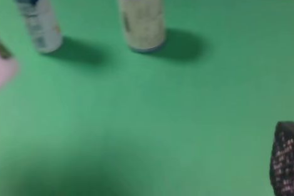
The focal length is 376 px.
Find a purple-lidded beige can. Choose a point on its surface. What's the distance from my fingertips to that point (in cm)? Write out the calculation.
Where the fingertips would meet: at (124, 145), depth ≈ 12.0 cm
Purple-lidded beige can: at (140, 8), depth ≈ 49.2 cm
Ahead = object depth - fingertip depth = 49.2 - 12.0 = 37.2 cm
Right of the fingertips ≈ 3.6 cm
Down from the fingertips ≈ -8.3 cm
Total distance = √(ahead² + right² + down²) = √(37.2² + 3.6² + (-8.3)²) = 38.3 cm
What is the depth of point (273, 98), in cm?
46.3
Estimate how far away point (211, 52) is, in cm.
53.1
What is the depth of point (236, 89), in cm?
47.9
